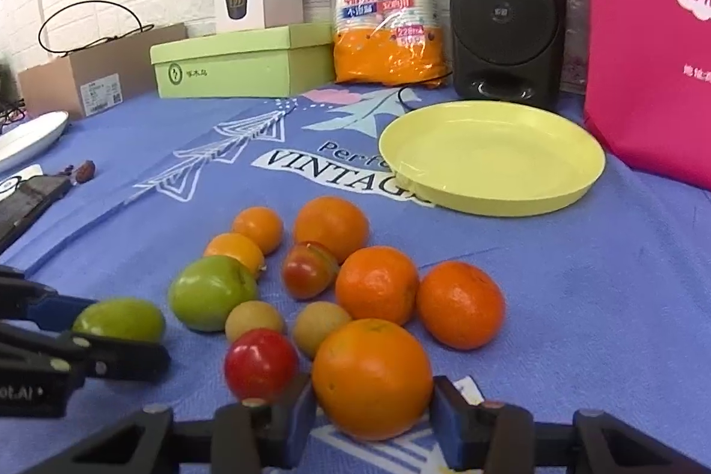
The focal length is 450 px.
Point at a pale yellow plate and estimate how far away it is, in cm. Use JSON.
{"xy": [492, 157], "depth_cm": 35.7}
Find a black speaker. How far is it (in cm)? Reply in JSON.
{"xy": [506, 4], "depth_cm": 38.6}
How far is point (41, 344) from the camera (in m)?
0.124
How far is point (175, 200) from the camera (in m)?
0.344
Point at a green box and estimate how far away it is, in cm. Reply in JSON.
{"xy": [244, 61], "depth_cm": 52.7}
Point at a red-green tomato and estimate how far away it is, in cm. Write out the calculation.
Position in the image: (308, 268)
Edges: (287, 291), (328, 250)
Span in the image = √((328 − 287)² + (291 − 250)²) = 58 px
Actual span ≈ 3.0 cm
Depth = focal length × actual span ÷ span in the image = 450 × 3.0 ÷ 58 = 23.3 cm
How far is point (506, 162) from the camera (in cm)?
35.0
